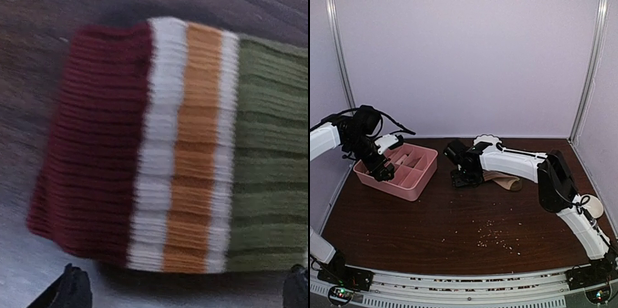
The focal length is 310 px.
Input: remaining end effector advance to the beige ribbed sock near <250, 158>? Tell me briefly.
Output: 2.5 cm more.
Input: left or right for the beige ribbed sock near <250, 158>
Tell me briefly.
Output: Confirmed: right.
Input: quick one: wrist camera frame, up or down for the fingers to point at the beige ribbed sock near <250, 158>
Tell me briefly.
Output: In the picture, up.
